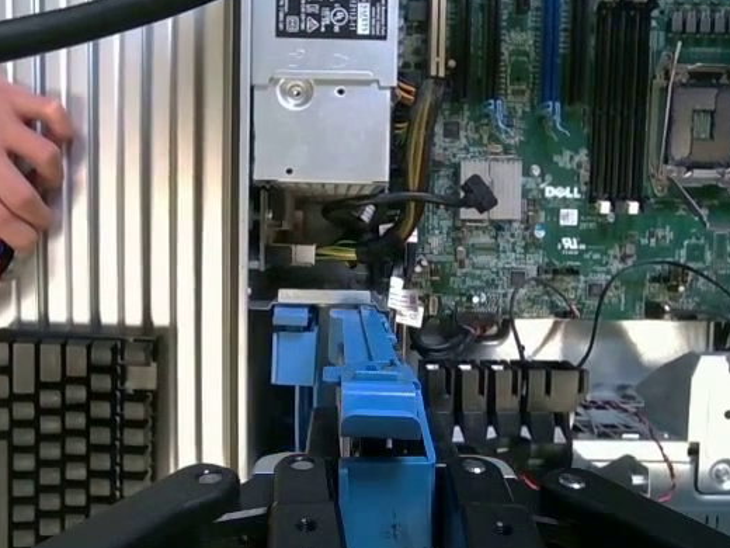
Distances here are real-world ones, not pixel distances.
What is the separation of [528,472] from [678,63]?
0.309 m

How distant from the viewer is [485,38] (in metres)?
0.397

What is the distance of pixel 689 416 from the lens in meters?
0.344

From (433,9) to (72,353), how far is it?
13.88 inches

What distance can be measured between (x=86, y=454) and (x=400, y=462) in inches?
14.20

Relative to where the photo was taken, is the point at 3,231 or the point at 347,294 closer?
the point at 347,294

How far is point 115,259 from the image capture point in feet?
1.368

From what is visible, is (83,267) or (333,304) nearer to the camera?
(333,304)

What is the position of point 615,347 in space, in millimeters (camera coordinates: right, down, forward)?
(193, 57, 437)

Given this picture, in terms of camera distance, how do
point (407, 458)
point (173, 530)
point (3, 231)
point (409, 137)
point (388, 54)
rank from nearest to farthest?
point (173, 530) → point (407, 458) → point (388, 54) → point (409, 137) → point (3, 231)

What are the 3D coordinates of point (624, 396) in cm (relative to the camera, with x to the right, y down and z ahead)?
(20.0, 9.5, 43.7)

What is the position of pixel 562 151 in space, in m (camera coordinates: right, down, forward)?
(0.144, -0.090, 0.411)

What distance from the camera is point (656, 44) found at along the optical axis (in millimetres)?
408

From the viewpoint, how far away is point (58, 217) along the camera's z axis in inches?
16.19

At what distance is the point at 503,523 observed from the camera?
0.294 feet

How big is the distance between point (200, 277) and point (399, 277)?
0.162 meters

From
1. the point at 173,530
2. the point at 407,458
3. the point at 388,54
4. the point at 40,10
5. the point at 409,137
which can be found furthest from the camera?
the point at 40,10

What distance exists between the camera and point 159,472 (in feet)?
1.361

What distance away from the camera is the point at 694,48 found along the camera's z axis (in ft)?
1.343

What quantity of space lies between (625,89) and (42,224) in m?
0.439

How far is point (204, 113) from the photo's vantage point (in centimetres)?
41.0

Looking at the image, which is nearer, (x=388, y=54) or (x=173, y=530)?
(x=173, y=530)

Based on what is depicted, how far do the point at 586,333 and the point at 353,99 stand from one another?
28.0 cm
